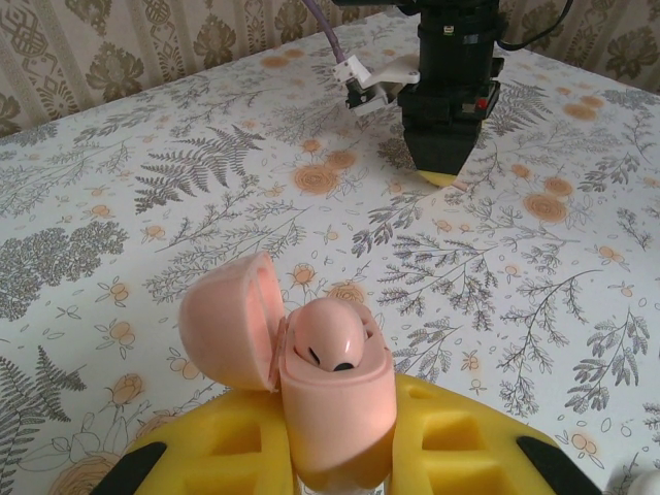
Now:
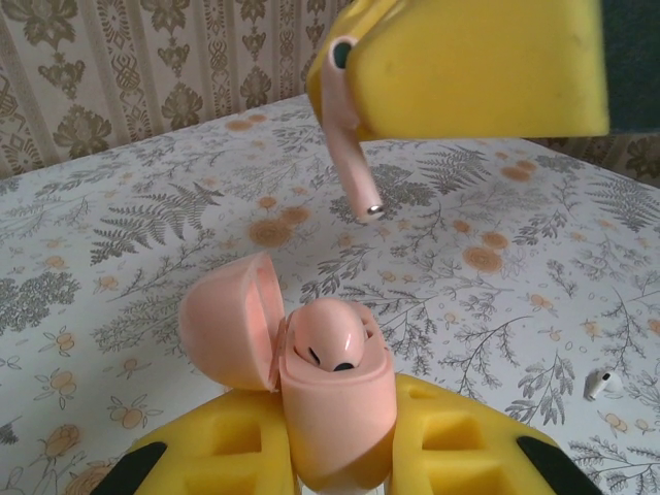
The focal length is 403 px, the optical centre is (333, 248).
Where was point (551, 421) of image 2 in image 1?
[623, 381]
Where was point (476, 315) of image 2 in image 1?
[540, 267]
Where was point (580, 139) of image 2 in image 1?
[655, 71]
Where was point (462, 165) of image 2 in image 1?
[519, 102]
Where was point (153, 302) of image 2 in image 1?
[201, 252]
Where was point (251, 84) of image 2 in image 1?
[286, 14]
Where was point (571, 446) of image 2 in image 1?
[646, 408]
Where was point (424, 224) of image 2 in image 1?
[480, 169]
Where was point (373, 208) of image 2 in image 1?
moved
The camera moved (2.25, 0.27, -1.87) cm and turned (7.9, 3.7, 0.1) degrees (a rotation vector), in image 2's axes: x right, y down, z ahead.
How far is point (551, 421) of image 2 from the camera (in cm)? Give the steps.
Match in image 1: (623, 381)
Lens distortion: small
Corrected for the turn = (623, 381) rotated by (-7.9, -3.7, -0.1) degrees = (600, 438)
Shift in x = 600 − 551 = 49 px
Pixels from centre = 600 − 333 = 267 px
Depth = (focal length × move right − pixels from centre × move ahead) ÷ shift = (403 × 2.25 − 267 × (-1.87)) ÷ 49 = (906.75 − (-499.29)) ÷ 49 = 1406.04 ÷ 49 = 28.7 cm
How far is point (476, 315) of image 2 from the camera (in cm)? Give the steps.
Match in image 1: (540, 267)
Lens distortion: small
Corrected for the turn = (540, 267) rotated by (-7.9, -3.7, -0.1) degrees = (511, 322)
Shift in x = 511 − 476 = 35 px
Pixels from centre = 511 − 333 = 178 px
Depth = (focal length × move right − pixels from centre × move ahead) ÷ shift = (403 × 2.25 − 178 × (-1.87)) ÷ 35 = (906.75 − (-332.86)) ÷ 35 = 1239.61 ÷ 35 = 35.4 cm
